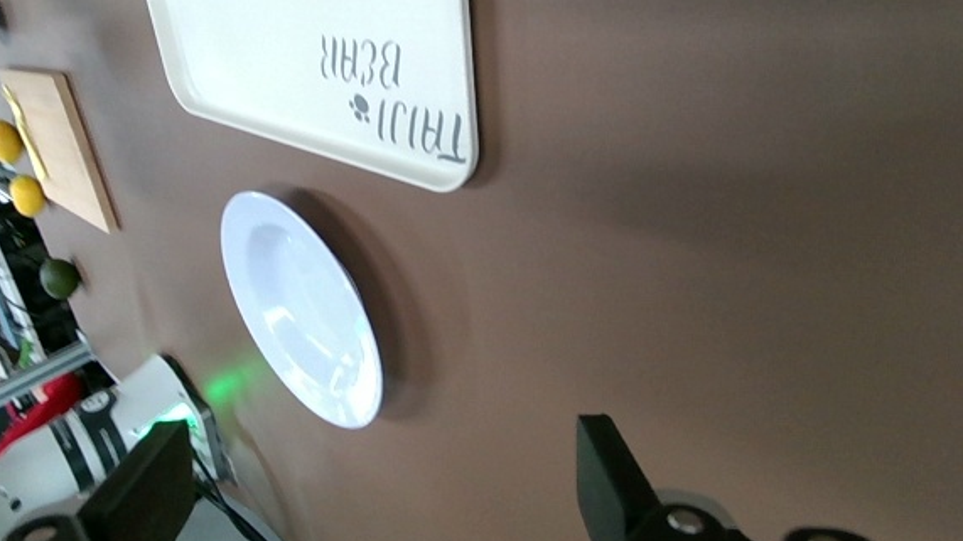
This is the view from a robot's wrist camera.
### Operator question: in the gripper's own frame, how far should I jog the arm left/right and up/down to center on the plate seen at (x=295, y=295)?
Left by 10.6 cm, down by 8.8 cm

